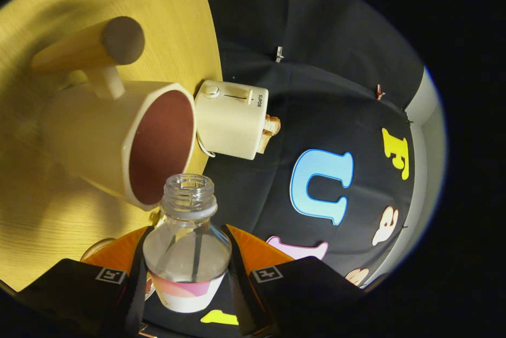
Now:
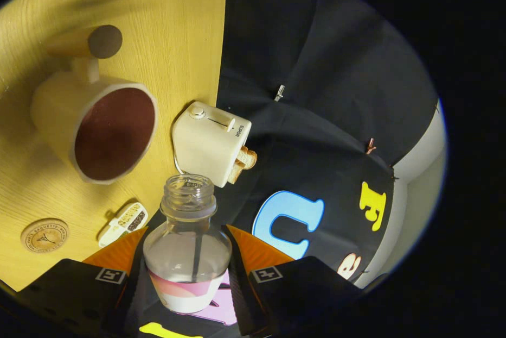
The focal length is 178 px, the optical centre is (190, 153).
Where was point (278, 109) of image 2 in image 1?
[282, 69]
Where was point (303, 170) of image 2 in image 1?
[323, 126]
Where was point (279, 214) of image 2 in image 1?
[312, 174]
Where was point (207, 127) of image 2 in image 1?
[227, 105]
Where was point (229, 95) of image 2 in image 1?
[230, 65]
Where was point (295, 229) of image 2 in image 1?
[331, 187]
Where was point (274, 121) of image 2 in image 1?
[282, 82]
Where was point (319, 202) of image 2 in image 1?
[347, 156]
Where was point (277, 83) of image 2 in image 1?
[274, 45]
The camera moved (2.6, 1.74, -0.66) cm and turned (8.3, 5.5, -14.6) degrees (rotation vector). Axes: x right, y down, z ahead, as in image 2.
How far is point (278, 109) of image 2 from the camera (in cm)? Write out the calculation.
Match in image 1: (282, 69)
Lens distortion: too large to triangulate
Estimated depth ≈ 90.2 cm
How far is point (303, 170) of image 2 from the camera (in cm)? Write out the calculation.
Match in image 1: (323, 126)
Lens distortion: too large to triangulate
Estimated depth ≈ 69.1 cm
